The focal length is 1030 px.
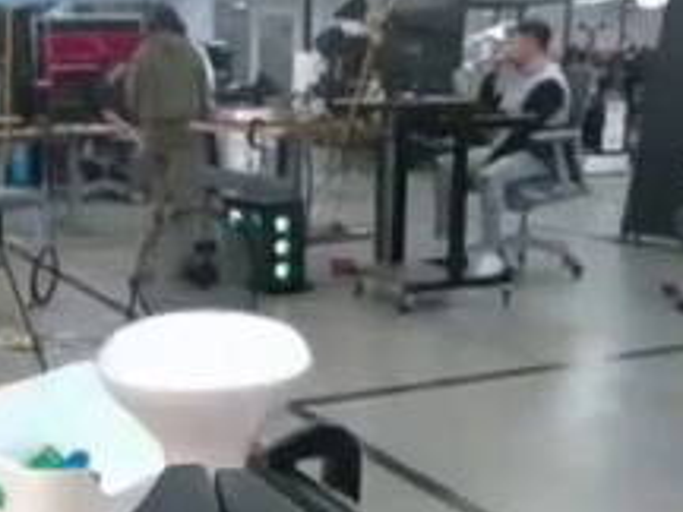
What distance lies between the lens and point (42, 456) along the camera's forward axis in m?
0.658

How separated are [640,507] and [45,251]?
2949mm

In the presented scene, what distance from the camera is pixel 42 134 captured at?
4.930m

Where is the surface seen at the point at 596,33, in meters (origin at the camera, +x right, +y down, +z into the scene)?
(1.294, -1.171, 5.990)

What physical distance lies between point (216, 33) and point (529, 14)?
1671mm

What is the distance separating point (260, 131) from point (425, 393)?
6.053 ft

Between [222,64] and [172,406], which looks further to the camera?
[222,64]

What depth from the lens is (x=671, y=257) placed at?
592.2cm

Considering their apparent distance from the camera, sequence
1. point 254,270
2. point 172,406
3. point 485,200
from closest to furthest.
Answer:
1. point 172,406
2. point 254,270
3. point 485,200

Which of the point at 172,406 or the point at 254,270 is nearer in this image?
the point at 172,406

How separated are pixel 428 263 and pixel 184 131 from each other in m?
1.345

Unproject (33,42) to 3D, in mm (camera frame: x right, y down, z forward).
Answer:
(-1527, -1066, 4990)

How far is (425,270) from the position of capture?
510.1cm

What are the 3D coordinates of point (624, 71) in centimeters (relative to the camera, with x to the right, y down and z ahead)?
(145.3, -97.5, 604.7)

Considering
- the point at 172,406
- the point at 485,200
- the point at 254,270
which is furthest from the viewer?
the point at 485,200

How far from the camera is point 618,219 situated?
6.237 metres

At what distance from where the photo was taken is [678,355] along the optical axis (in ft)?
14.322

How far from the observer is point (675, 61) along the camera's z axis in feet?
18.318

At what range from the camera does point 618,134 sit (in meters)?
6.166

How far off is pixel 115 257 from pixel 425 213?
1.609 meters

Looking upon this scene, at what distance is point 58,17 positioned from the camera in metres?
5.069

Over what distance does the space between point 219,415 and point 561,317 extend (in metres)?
4.549
